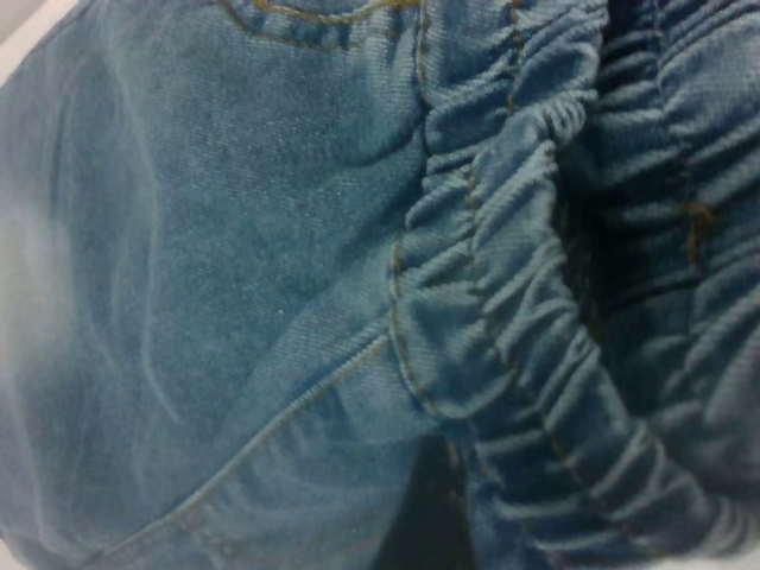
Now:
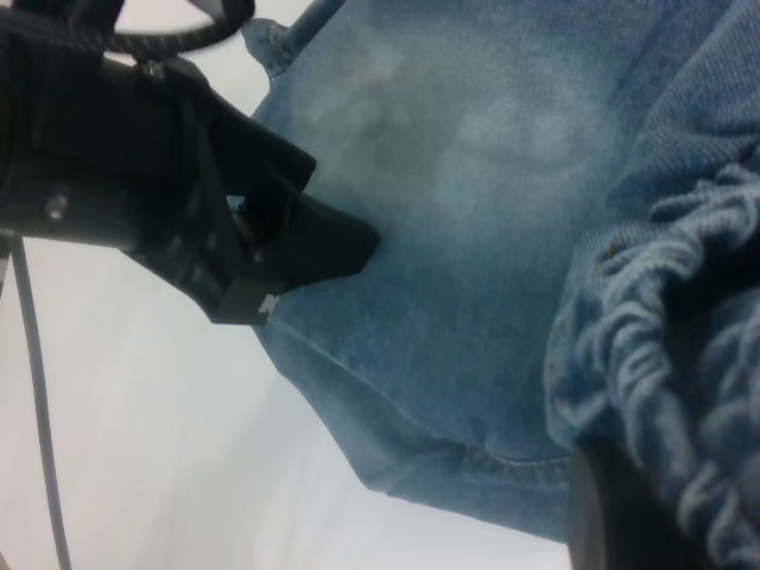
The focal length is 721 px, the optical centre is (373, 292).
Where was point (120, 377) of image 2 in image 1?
out of view
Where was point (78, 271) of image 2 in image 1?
out of view
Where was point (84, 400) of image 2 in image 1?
out of view
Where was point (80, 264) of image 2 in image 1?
out of view
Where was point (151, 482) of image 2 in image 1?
out of view
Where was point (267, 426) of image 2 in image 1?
out of view
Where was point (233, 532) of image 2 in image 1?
out of view
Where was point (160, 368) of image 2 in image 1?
out of view
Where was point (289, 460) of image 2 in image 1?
out of view
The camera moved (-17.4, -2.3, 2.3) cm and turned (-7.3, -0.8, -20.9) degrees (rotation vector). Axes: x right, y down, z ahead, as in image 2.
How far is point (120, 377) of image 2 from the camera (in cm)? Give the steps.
Match in image 1: out of view, so can't triangulate
Estimated depth ≈ 55.3 cm
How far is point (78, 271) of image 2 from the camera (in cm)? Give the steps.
Match in image 1: out of view, so can't triangulate
Estimated depth ≈ 62.0 cm
